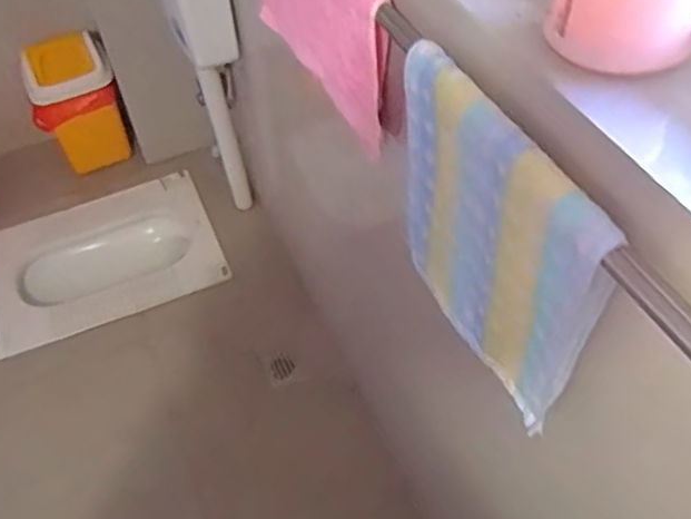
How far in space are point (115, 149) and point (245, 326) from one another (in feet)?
2.50

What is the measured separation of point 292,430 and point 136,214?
2.640ft

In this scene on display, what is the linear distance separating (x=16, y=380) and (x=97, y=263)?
38.1cm

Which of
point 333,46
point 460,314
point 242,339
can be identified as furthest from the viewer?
point 242,339

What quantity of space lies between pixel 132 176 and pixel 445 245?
160.9 centimetres

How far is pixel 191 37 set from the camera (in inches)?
53.23

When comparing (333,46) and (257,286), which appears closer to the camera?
(333,46)

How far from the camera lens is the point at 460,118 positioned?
0.53 metres

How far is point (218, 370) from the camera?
5.030 feet

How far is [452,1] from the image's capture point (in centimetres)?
60.6

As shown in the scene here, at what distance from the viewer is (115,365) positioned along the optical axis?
156.3cm

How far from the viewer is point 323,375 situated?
1.51m

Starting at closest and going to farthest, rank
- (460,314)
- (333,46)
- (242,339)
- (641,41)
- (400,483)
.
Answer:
(641,41)
(460,314)
(333,46)
(400,483)
(242,339)

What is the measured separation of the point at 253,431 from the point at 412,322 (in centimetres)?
41.5

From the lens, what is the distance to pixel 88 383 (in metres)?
1.53

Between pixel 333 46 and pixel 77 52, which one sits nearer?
pixel 333 46

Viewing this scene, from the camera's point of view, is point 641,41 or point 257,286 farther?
point 257,286

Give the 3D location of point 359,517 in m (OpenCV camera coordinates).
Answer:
(0.028, 0.515, 1.377)

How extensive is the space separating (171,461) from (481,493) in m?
0.64

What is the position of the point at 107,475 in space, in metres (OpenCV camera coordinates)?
(-0.494, 0.446, 1.413)

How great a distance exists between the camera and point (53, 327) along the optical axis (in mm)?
1662

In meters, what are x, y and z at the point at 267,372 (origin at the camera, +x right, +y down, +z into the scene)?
(-0.174, 0.251, 1.523)

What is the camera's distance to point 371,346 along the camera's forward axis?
1506 mm
